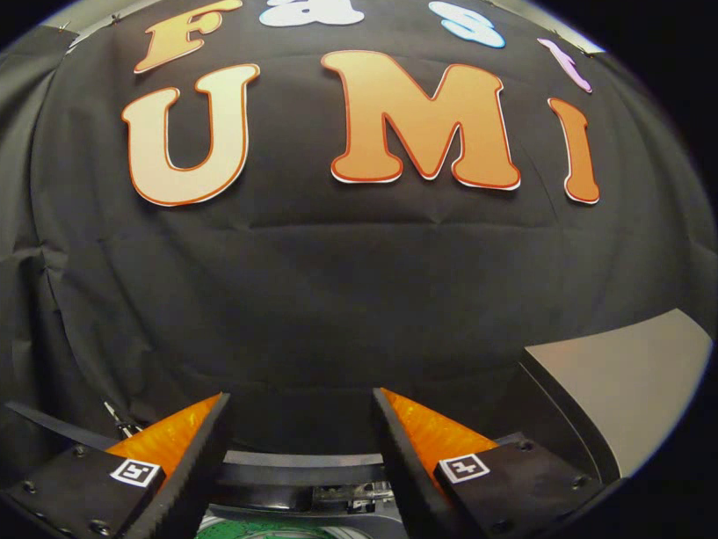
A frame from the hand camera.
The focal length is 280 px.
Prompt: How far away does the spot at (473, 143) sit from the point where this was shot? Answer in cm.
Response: Somewhere near 44.9 cm.

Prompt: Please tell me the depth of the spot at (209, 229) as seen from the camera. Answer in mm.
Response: Roughly 452 mm from the viewpoint.

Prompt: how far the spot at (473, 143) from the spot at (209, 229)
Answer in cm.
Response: My estimate is 52.2 cm.

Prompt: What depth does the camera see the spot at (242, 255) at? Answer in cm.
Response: 46.9 cm.

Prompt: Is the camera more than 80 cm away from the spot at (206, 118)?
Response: Nope

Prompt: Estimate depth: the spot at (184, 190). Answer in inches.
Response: About 16.8 in from the camera.

